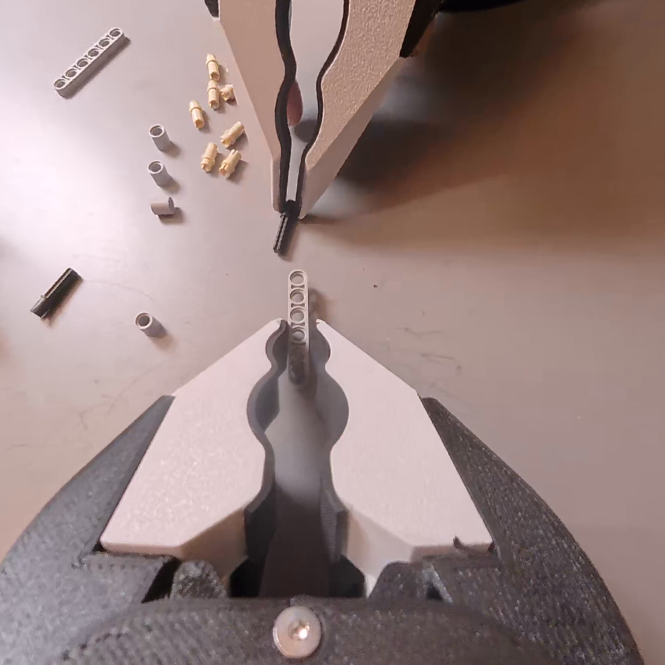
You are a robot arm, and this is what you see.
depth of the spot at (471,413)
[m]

It's roughly 0.146 metres from the lens.

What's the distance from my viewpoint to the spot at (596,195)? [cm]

About 18.0 centimetres from the camera.

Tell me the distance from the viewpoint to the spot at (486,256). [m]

About 0.169 metres.

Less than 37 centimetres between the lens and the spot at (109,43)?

yes

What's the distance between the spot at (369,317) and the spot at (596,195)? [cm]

10.9 centimetres

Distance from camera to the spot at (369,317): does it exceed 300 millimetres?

no

